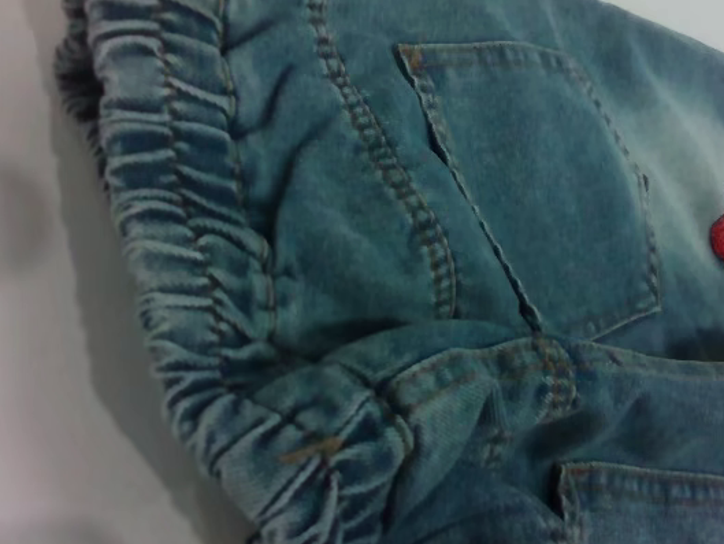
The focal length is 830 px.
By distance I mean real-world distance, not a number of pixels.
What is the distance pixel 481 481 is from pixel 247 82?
0.17m

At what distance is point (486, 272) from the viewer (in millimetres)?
331

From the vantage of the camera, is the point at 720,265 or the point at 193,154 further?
the point at 720,265

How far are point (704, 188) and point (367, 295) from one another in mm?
312

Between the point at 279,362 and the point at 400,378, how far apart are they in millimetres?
39

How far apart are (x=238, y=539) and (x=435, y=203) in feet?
0.48

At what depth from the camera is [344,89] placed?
1.077 ft

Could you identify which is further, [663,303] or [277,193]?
[663,303]

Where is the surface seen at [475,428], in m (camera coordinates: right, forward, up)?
(0.040, 0.290, -0.055)

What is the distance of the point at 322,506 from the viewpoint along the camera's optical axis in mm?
240

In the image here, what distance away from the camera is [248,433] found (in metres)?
0.24

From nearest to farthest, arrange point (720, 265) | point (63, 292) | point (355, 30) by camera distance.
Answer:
point (63, 292) → point (355, 30) → point (720, 265)

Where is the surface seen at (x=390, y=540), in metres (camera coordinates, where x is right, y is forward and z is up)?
(0.009, 0.274, -0.088)

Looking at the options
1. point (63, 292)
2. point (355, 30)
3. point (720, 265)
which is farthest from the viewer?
point (720, 265)

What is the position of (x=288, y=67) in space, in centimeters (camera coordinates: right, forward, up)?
(-2.7, 30.8, 7.5)

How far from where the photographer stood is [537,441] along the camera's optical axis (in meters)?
0.34

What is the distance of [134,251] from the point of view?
0.25 meters

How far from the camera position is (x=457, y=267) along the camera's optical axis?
32.4 centimetres

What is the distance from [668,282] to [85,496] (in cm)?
32.8

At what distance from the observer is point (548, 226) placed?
1.283ft

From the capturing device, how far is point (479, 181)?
1.224 feet

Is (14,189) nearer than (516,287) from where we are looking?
Yes

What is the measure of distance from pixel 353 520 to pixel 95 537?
0.239ft
